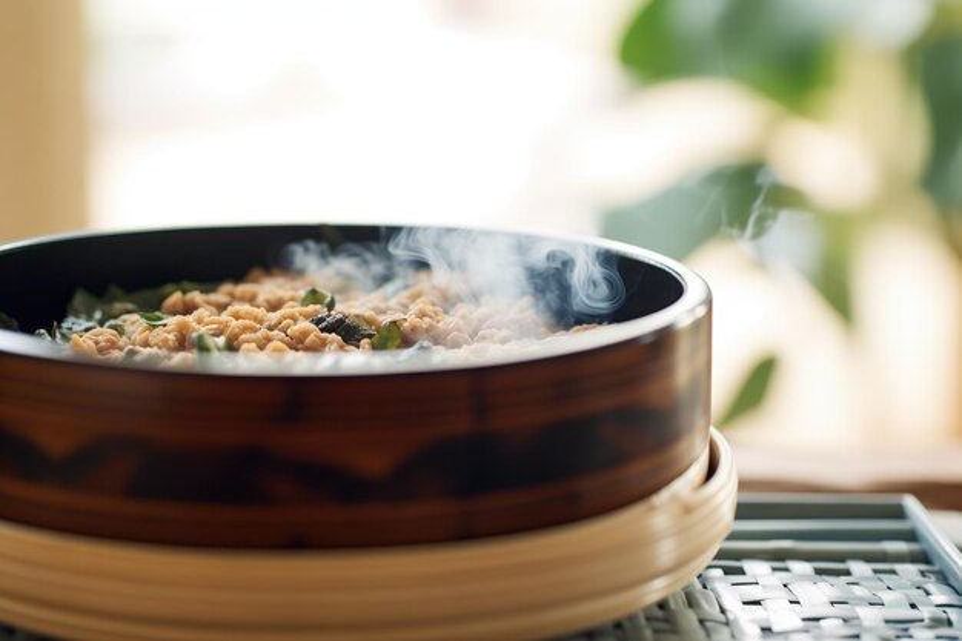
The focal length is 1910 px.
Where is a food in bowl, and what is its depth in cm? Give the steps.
Pixel: (294, 318)
Edge pixels: (40, 332), (589, 328)
Size in pixels = sqrt((589 - 40)^2 + (332 - 328)^2) = 549 px
Actual size ≈ 16.0 cm
Distance = focal length * actual size / size in pixels = 1910 * 16.0 / 549 = 55.7 cm
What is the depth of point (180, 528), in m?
0.454
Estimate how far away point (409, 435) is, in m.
0.451
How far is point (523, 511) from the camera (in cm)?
46.4
